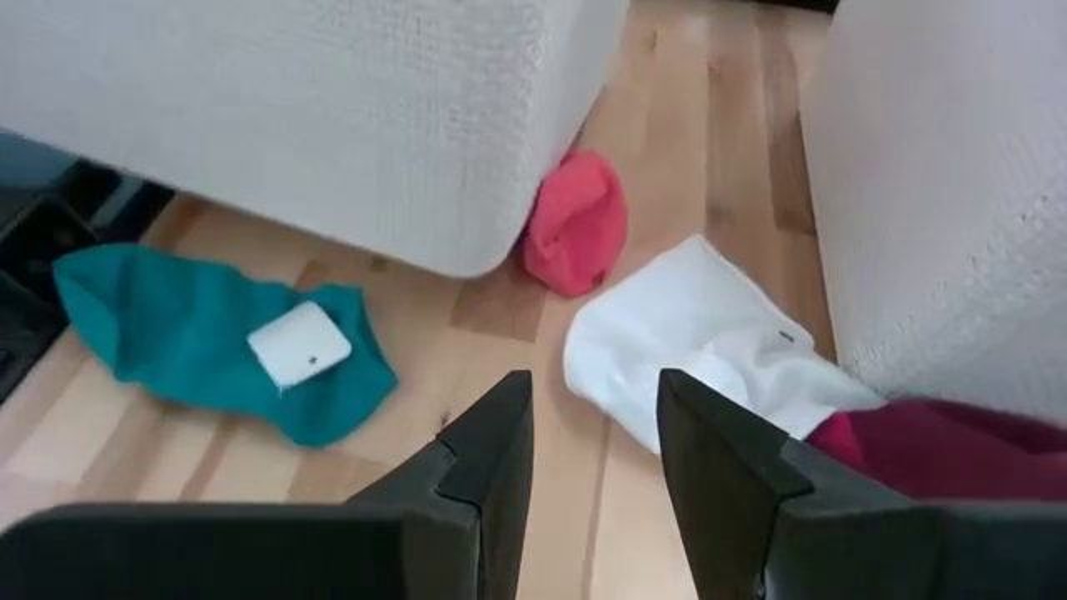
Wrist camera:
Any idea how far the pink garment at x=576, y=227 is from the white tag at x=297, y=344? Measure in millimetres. 151 mm
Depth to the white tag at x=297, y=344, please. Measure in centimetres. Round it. 25 cm
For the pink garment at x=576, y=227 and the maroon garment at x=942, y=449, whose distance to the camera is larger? the pink garment
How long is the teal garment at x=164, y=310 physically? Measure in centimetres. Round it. 15 cm
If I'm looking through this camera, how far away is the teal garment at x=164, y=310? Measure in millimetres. 262 mm
